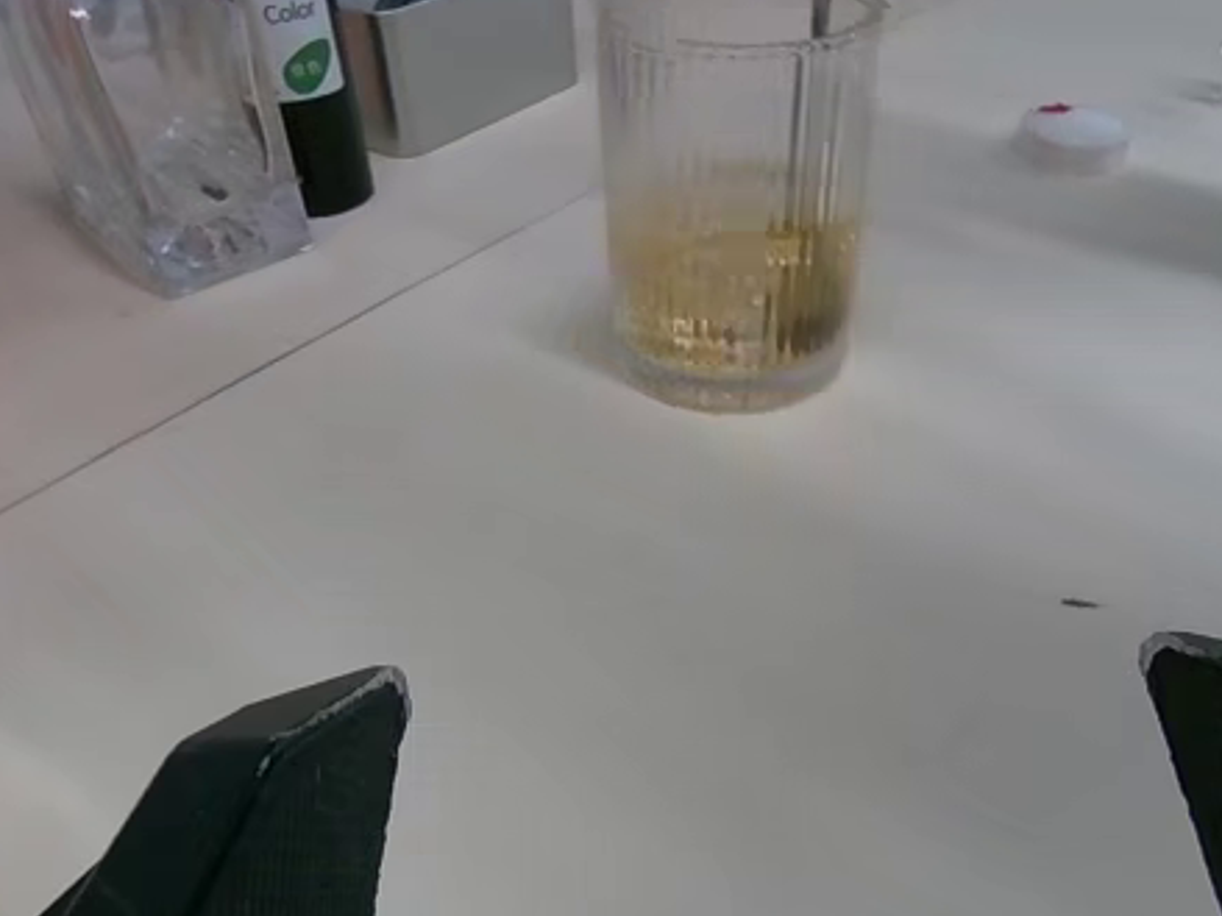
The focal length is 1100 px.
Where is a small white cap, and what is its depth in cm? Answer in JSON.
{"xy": [1070, 140], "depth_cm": 40.6}
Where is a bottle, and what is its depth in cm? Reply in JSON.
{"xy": [129, 32], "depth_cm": 30.8}
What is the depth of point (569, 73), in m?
0.479
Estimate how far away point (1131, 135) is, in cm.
43.4
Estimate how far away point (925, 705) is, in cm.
22.2
